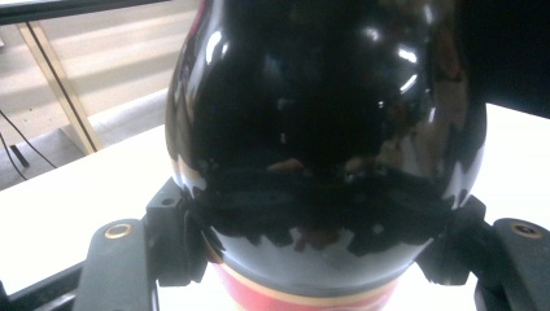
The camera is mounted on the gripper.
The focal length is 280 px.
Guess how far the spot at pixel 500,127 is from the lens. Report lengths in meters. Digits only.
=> 0.342
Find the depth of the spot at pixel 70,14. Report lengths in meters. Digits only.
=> 0.764
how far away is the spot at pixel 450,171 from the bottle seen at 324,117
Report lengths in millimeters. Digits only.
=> 31
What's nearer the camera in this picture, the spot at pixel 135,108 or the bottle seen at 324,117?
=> bottle seen at 324,117
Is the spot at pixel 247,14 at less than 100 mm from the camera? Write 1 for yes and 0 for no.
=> 1
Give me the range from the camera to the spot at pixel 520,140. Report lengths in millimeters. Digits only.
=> 319
